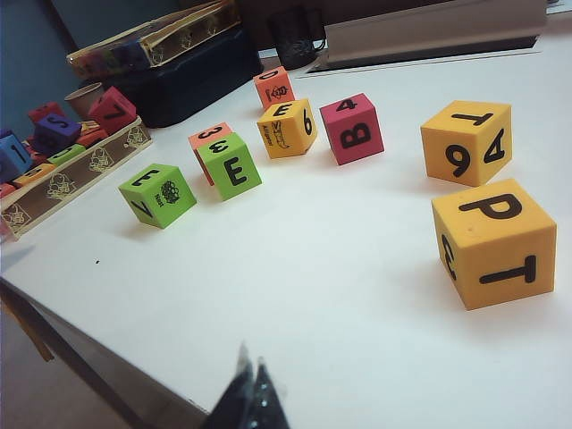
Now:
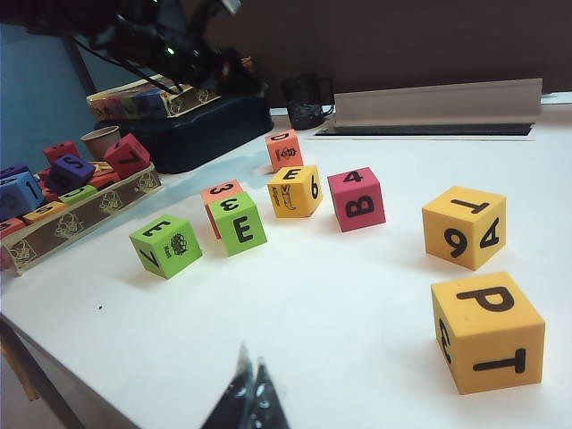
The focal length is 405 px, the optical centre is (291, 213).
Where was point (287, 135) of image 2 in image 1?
[276, 72]
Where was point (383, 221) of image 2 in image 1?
[382, 149]
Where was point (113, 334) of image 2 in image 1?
[111, 286]
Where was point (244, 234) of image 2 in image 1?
[237, 176]
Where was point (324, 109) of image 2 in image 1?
[315, 44]
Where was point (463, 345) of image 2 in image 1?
[467, 257]
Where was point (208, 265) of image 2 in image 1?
[203, 212]
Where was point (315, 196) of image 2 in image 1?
[308, 132]
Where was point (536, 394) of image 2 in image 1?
[549, 303]
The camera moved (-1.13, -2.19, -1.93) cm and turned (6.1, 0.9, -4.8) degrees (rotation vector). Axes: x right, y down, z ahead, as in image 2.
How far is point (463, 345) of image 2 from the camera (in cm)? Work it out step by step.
Match in image 1: (467, 257)
Lens distortion: small
Without the rotation = (467, 257) rotated by (-6.1, -0.9, 4.8) degrees = (457, 315)
Disparity in y = 315 - 345 = -30 px
Pixels from centre = 315 - 213 = 102 px
Depth = (focal length · move down - pixels from centre · move ahead) / disparity = (405 · (-2.19) - 102 · (-1.93)) / (-30) = (-886.95 - (-196.86)) / (-30) = -690.09 / (-30) = 23.0 cm
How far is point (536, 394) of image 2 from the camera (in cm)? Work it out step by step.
Match in image 1: (549, 303)
Lens distortion: small
Without the rotation = (549, 303) rotated by (-6.1, -0.9, 4.8) degrees = (538, 370)
Disparity in y = 370 - 394 = -24 px
Pixels from centre = 370 - 213 = 157 px
Depth = (focal length · move down - pixels from centre · move ahead) / disparity = (405 · (-2.19) - 157 · (-1.93)) / (-24) = (-886.95 - (-303.01)) / (-24) = -583.94 / (-24) = 24.3 cm
